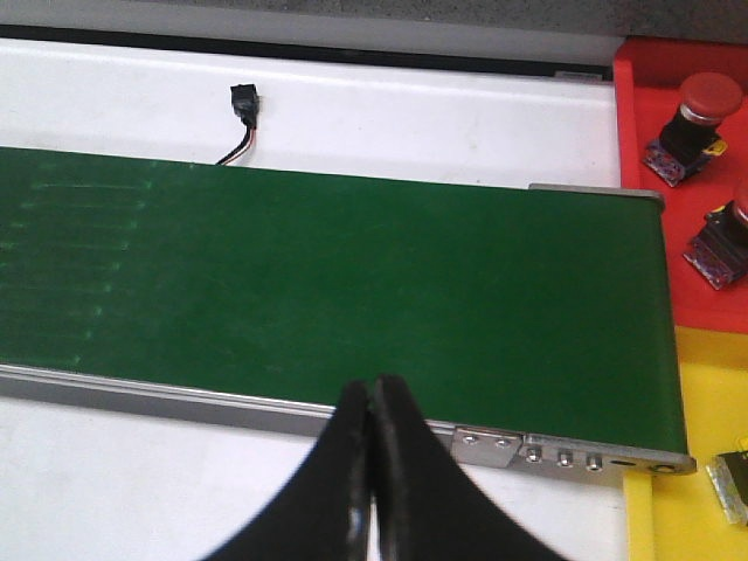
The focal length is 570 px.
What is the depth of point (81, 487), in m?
0.347
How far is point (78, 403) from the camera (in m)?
0.361
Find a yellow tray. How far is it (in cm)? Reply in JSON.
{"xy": [676, 517], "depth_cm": 31.9}
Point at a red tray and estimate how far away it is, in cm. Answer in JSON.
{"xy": [650, 67], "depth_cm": 45.6}
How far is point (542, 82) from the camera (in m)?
0.488
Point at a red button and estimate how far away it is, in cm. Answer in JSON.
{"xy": [713, 94], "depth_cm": 36.6}
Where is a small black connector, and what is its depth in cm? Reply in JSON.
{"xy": [246, 99], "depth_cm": 47.8}
